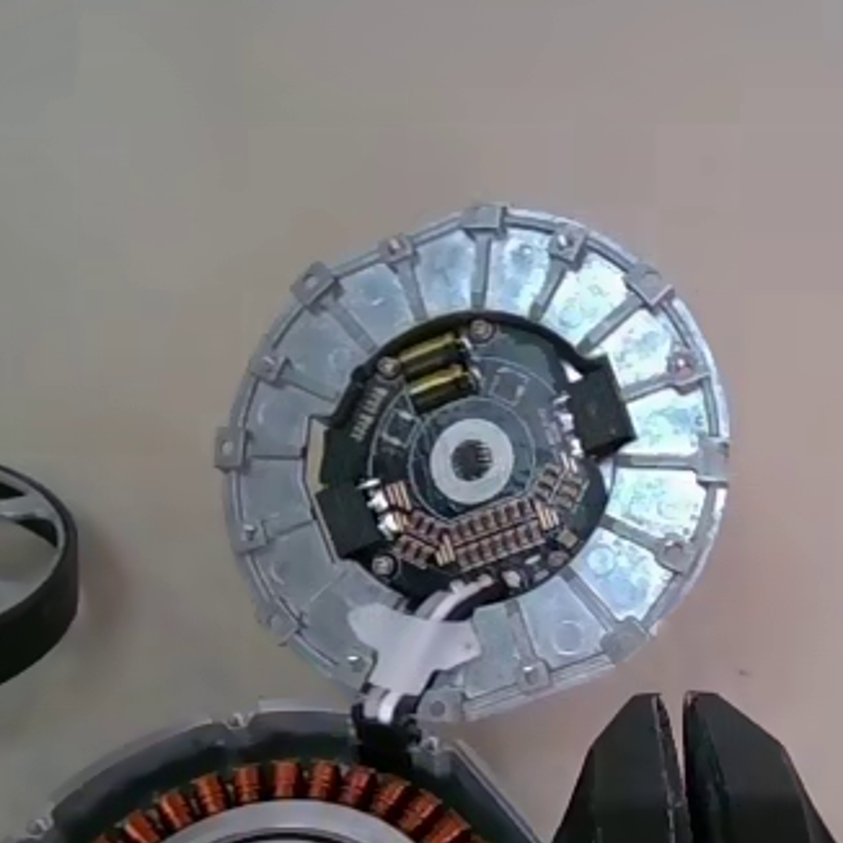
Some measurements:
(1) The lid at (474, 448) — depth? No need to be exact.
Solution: 18 cm
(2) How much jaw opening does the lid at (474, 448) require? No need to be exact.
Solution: 9 cm
